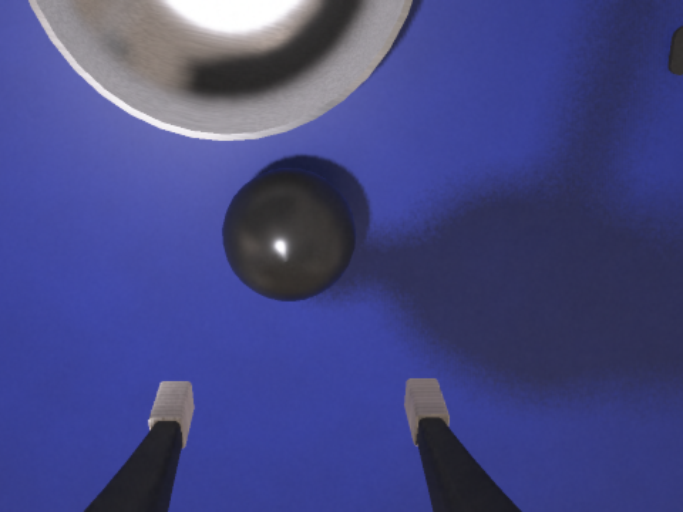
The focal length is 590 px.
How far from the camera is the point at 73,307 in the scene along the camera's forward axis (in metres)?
0.345

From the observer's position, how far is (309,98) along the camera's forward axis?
0.271m

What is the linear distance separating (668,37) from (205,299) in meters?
0.277

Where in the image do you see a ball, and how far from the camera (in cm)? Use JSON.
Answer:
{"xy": [289, 233], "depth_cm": 26.3}

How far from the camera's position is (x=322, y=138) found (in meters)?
0.310

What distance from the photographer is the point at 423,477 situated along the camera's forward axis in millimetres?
418

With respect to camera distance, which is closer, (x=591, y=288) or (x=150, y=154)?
(x=150, y=154)

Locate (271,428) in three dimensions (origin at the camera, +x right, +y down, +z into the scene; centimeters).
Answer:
(-4.7, 11.5, 39.3)

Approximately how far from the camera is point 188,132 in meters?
0.264

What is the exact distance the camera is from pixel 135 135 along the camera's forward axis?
30.3cm

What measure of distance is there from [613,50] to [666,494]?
1.040 ft

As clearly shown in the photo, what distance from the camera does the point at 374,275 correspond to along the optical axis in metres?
0.347

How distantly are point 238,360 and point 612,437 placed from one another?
0.256 m

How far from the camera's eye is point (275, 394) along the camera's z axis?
1.249 ft

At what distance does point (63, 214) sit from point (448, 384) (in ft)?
0.836

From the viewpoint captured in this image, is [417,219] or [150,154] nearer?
[150,154]

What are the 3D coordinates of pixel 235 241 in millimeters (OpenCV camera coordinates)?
(-49, -7, 272)
